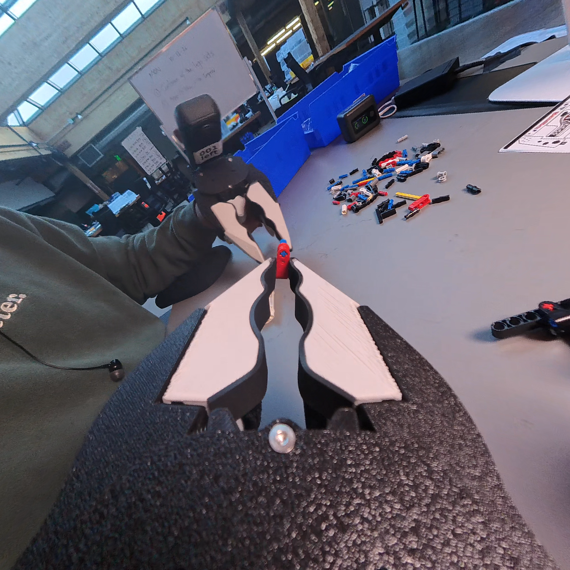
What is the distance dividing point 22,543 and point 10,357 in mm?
137

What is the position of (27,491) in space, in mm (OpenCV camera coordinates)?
(-184, 147, 171)

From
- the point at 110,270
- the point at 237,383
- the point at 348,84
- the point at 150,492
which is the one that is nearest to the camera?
the point at 150,492

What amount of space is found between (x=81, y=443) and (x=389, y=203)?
0.398 meters

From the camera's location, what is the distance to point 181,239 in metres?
0.406

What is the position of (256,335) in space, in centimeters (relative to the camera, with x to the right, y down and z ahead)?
(-1.0, 1.8, 8.4)

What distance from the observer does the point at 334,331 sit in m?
0.085

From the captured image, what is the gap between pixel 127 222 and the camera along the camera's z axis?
4.113 m

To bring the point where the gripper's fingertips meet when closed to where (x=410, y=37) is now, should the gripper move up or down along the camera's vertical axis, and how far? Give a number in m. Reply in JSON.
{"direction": "up", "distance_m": 4.624}

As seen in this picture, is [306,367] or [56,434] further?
[56,434]

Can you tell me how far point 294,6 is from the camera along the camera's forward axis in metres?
4.801

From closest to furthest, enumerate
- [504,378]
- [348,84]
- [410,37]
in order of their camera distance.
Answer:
[504,378], [348,84], [410,37]

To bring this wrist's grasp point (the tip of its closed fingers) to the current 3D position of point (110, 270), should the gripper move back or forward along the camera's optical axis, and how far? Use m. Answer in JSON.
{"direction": "forward", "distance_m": 0.264}

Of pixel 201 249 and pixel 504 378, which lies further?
pixel 201 249

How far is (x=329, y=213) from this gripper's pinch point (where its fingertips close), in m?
0.249

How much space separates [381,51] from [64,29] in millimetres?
5764

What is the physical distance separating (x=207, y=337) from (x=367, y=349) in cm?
5.3

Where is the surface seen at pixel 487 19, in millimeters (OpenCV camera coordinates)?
(2628, -3450, 3111)

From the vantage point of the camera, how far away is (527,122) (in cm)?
26.7

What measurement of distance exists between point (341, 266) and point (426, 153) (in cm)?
21.1

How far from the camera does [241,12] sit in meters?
4.989

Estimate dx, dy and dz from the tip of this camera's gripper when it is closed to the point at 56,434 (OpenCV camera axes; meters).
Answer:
(-0.190, 0.139, 0.046)

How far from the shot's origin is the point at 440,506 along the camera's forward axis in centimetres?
4.3

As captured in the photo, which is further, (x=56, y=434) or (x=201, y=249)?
(x=201, y=249)

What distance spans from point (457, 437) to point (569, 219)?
21.9cm

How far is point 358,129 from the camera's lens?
51.6cm

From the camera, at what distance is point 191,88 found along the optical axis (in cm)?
205.1
